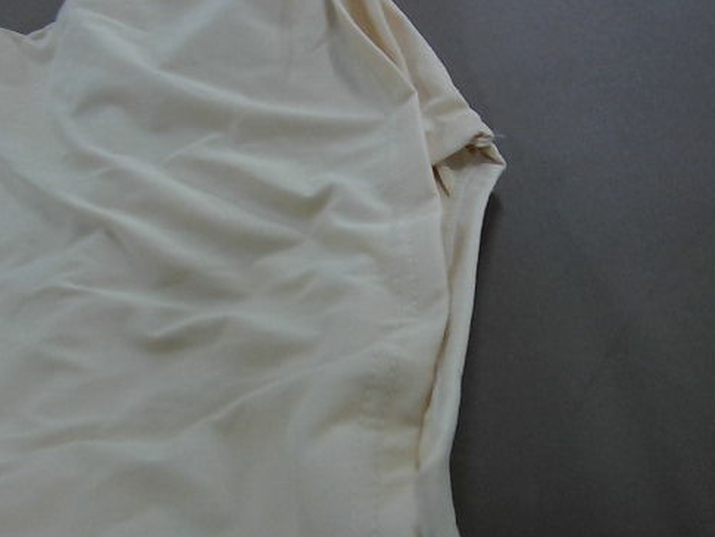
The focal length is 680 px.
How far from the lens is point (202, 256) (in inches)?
12.31

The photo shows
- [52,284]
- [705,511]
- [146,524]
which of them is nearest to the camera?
[705,511]

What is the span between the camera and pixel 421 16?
0.35 meters

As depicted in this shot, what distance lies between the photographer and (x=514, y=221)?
0.976 ft

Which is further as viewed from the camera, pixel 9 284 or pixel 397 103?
pixel 9 284

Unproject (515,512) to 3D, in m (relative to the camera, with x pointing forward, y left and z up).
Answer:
(0.257, -0.059, -0.091)

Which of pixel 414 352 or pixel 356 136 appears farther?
pixel 356 136

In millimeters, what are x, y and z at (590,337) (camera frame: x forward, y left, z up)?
(272, -94, -28)

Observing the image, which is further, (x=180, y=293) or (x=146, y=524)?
(x=180, y=293)

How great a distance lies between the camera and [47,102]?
1.229 ft

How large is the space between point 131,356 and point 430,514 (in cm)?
14.9

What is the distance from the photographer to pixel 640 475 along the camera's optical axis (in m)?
0.25

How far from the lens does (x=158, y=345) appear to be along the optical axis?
304 millimetres

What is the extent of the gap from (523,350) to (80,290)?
0.20 m

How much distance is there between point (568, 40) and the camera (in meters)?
0.32

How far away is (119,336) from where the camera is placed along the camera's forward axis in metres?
0.31

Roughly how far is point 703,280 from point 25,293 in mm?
306

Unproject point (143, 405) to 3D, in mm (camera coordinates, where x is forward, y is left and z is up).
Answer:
(296, 92, -58)

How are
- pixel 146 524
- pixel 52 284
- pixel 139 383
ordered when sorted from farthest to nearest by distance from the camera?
1. pixel 52 284
2. pixel 139 383
3. pixel 146 524

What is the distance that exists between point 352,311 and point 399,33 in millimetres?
145

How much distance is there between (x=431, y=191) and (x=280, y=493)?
0.14 m

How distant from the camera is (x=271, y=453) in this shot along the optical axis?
26.8 centimetres

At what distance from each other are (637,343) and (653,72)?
12.8cm
